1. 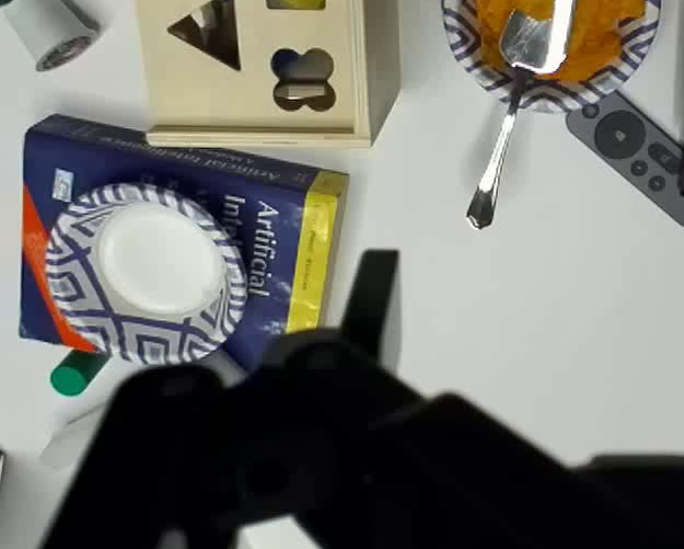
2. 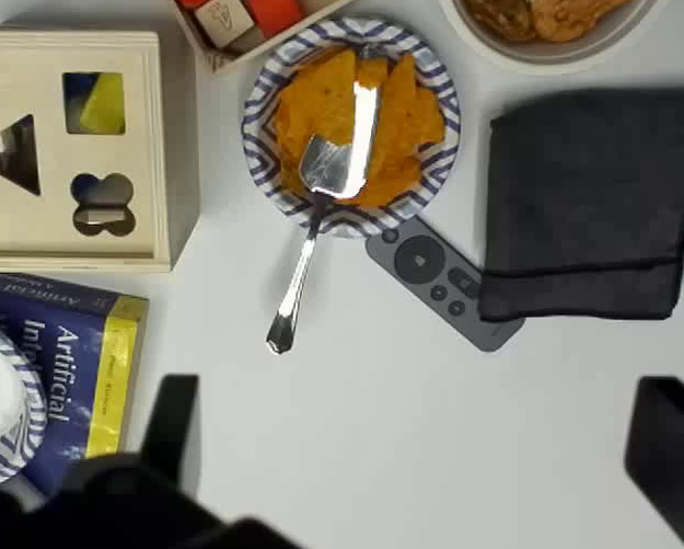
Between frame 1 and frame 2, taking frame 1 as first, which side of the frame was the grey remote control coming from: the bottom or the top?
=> the top
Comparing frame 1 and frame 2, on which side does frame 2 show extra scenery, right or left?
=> right
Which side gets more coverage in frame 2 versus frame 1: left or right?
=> right
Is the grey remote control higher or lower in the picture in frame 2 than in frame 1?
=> lower
